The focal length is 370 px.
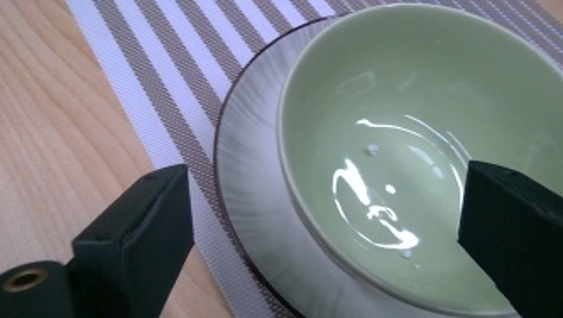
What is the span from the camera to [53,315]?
52 mm

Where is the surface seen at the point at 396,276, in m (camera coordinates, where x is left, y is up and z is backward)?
(-0.052, -0.053, -0.165)

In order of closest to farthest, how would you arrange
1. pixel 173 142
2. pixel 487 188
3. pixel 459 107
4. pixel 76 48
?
1. pixel 487 188
2. pixel 459 107
3. pixel 173 142
4. pixel 76 48

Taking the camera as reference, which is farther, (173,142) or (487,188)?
(173,142)

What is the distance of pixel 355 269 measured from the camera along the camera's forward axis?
10.5cm

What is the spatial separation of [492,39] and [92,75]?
0.680 feet

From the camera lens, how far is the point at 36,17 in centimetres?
22.7

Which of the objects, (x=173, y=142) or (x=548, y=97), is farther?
(x=173, y=142)

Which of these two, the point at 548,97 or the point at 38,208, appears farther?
the point at 38,208

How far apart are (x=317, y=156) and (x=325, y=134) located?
0.013m

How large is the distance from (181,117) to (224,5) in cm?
8.9

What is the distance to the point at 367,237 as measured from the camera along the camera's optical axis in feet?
0.586

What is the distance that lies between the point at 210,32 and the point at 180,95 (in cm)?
5.0

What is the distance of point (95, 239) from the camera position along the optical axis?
6.3 centimetres

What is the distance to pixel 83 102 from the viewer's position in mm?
204

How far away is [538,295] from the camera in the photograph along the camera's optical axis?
0.069 meters

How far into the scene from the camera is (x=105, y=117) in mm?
201

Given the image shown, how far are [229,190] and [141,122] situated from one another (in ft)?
0.249

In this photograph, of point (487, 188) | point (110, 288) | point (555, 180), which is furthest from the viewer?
point (555, 180)

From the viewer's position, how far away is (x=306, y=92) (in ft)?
0.503

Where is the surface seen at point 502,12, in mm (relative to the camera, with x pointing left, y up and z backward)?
(-166, 110, -266)

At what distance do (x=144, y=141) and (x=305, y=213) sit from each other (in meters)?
0.119

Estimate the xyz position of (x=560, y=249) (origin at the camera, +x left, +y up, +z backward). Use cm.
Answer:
(-5.0, -1.6, -6.4)
